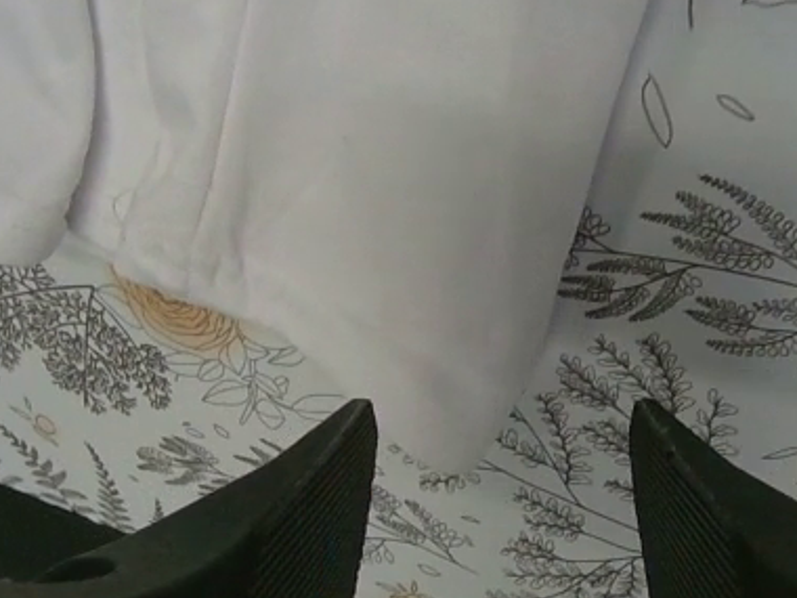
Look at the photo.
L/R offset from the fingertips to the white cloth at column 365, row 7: Left 2.6 centimetres.
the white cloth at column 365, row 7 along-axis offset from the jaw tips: 6.3 centimetres.
